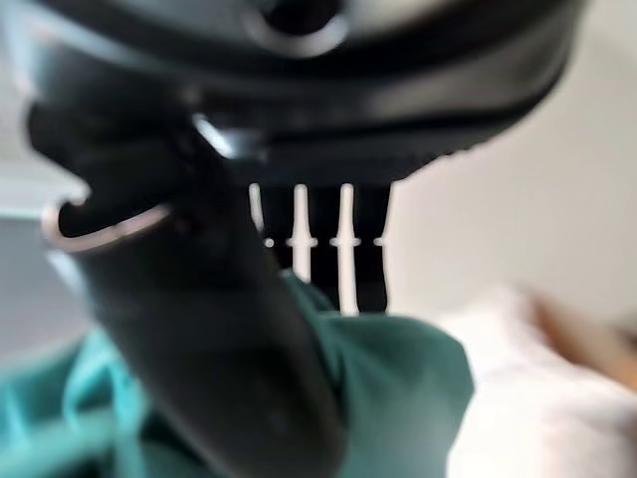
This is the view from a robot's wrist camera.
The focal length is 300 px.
The depth at the spot at pixel [8, 426] is 13.0 centimeters.
The camera sees the spot at pixel [435, 132] at a depth of 6.9 centimeters.
Of the spot at pixel [330, 245] and the spot at pixel [284, 422], the more distant from the viewpoint is the spot at pixel [330, 245].
Seen from the camera, the spot at pixel [324, 340] lies at a depth of 8.8 centimeters.
Between the spot at pixel [208, 264] and the spot at pixel [346, 457], the more distant from the lens is the spot at pixel [346, 457].
A string stretched from the spot at pixel [8, 426] to the spot at pixel [435, 132] would measure 20.5 centimeters.
